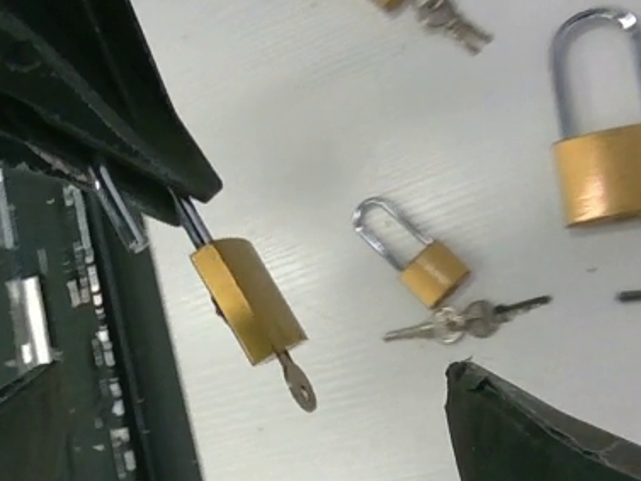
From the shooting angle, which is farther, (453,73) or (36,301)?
(36,301)

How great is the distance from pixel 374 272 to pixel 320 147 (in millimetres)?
85

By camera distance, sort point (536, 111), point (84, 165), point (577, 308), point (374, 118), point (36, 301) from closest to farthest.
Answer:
point (84, 165), point (577, 308), point (536, 111), point (374, 118), point (36, 301)

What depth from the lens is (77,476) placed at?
0.41m

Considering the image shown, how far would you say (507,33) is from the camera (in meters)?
0.39

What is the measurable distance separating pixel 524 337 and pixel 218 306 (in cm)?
20.7

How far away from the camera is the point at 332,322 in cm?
38.4

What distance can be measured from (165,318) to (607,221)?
262 millimetres

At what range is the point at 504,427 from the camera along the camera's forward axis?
11.6 centimetres

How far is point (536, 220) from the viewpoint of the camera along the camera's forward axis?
36.4cm

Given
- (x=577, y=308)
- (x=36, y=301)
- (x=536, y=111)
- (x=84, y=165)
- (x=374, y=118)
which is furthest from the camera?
(x=36, y=301)

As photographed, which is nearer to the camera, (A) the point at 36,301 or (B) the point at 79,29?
(B) the point at 79,29

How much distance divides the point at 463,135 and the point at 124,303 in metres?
0.24

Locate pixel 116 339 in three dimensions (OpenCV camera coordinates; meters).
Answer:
(-0.135, 0.065, 0.426)

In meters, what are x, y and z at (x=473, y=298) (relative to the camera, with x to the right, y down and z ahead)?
(0.082, 0.032, 0.365)

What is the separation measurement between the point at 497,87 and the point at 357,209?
101 mm

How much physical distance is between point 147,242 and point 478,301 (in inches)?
8.36

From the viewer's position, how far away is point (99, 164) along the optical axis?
7.34 inches

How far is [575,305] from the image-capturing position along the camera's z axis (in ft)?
1.15

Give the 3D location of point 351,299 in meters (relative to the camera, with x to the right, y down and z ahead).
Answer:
(0.017, 0.035, 0.384)

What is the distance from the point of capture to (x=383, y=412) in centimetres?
36.5

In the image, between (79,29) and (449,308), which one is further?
(449,308)

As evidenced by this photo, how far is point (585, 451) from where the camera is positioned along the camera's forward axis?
0.09 m
